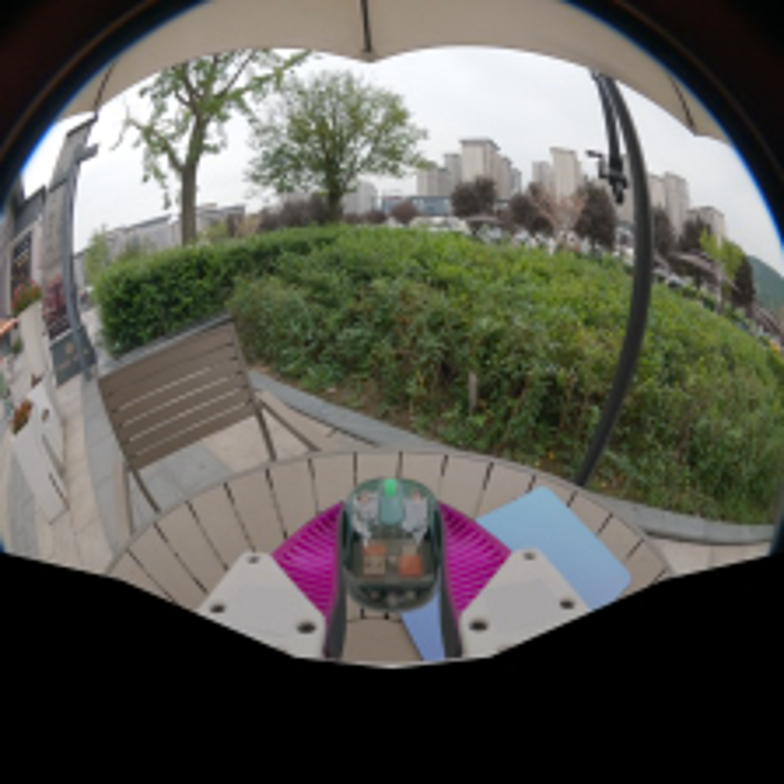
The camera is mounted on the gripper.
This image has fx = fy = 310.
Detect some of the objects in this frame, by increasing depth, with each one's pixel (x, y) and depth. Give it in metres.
- light blue folder: [537, 519], 0.340 m
- brown slatted chair: [166, 397], 0.688 m

